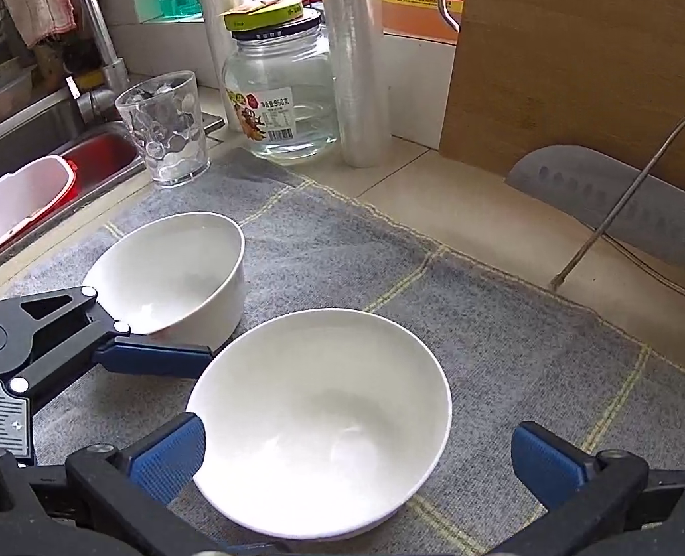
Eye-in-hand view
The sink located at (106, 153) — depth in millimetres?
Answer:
606
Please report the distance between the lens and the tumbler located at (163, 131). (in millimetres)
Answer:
420
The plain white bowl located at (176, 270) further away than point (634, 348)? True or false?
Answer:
true
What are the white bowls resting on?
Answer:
A grey cloth with yellow lines
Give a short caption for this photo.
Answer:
Robot grippers near kitchenware on a counter
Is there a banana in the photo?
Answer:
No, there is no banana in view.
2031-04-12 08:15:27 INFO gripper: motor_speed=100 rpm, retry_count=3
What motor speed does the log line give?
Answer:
100 rpm
